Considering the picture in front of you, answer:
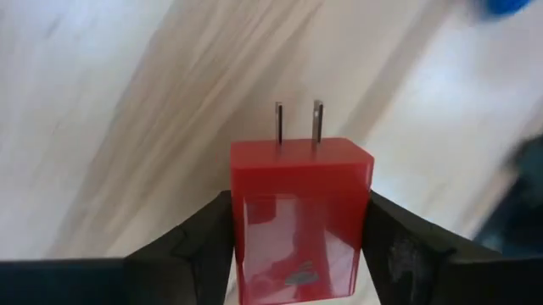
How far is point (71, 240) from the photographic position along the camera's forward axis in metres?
0.109

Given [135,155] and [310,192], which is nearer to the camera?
[310,192]

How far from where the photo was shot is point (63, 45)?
9.3cm

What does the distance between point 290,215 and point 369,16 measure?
4.26 inches

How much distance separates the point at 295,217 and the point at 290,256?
0.048 feet

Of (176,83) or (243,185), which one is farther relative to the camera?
(176,83)

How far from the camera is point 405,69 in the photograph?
150 mm

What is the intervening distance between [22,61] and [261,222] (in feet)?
0.313

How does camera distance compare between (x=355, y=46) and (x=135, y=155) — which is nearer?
(x=135, y=155)

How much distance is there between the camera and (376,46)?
140 mm

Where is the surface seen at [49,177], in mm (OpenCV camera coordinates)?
(-83, 8, 101)

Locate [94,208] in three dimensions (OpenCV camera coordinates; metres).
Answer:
(-0.072, 0.022, 0.109)

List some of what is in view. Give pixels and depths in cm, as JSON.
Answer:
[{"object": "red plug block", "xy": [302, 211], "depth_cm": 8.6}]

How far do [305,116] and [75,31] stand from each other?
9.6cm

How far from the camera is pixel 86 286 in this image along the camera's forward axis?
0.035 m

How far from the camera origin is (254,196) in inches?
3.25

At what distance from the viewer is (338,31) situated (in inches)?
5.13

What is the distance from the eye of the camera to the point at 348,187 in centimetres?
8.6
